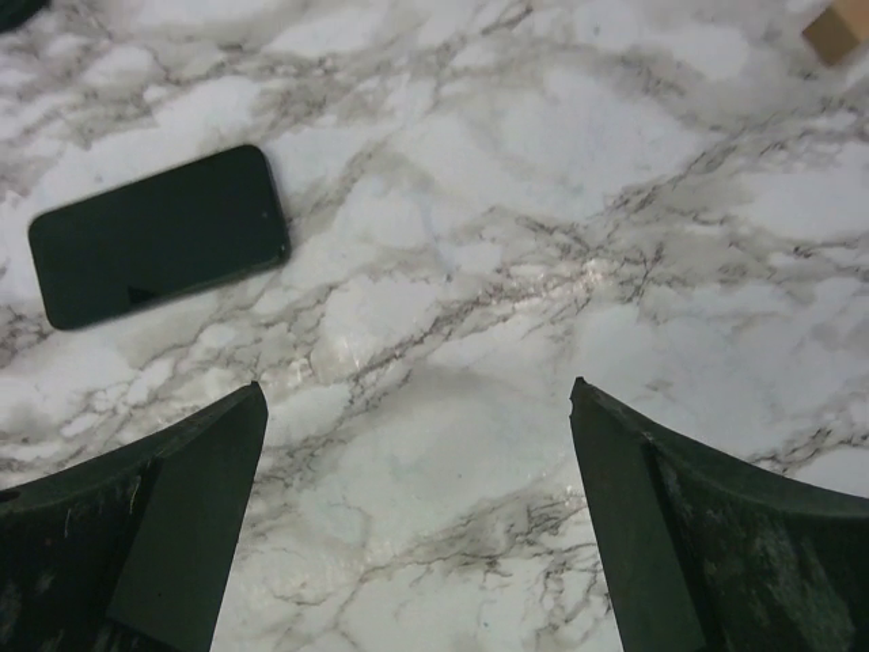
> If I'm looking into the lens and want the phone moved next to the small wooden block near (x=839, y=27), do I move it to my right or left?
left
> To give the small wooden block near (x=839, y=27) more sideways clearance from the phone, which way should the small wooden block near (x=839, y=27) be slid in the image, left or right?
right
